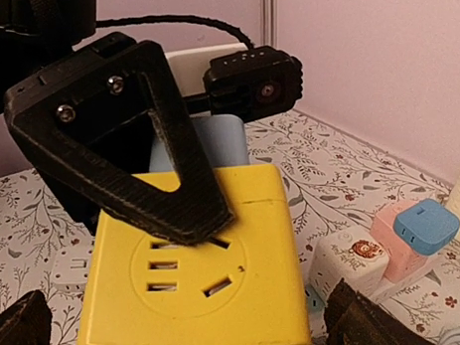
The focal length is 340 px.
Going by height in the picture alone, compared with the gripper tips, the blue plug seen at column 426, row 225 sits higher.
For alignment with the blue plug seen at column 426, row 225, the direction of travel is right.
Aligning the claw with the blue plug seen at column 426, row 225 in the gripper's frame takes 0.23 m to the right and 0.10 m down.
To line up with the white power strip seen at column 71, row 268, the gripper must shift left.
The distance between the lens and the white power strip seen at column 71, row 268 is 0.37 m.
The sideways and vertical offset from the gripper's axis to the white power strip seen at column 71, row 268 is 0.13 m to the left and 0.21 m down.
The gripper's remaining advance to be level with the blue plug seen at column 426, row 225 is 0.14 m.
